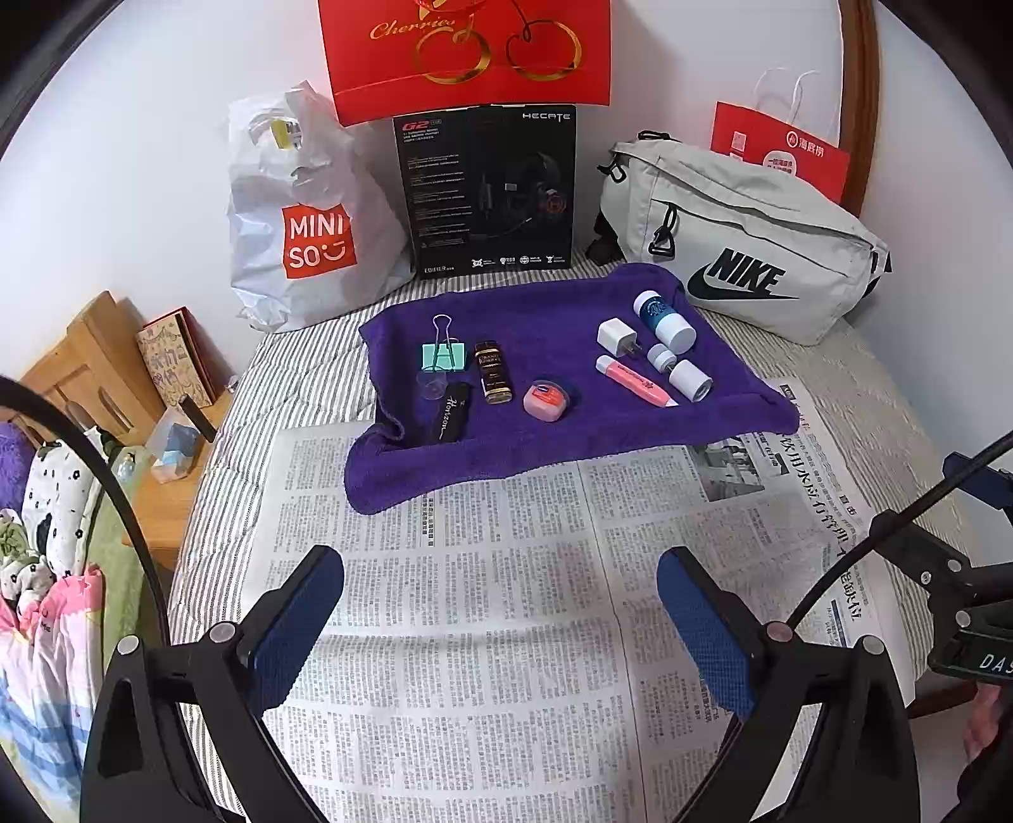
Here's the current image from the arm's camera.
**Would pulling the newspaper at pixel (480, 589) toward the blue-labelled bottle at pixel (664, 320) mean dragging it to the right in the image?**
yes

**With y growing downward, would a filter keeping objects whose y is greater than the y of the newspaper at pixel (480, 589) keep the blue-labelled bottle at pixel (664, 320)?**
no

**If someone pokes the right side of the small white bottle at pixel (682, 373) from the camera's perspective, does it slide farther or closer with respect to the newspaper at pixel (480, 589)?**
closer

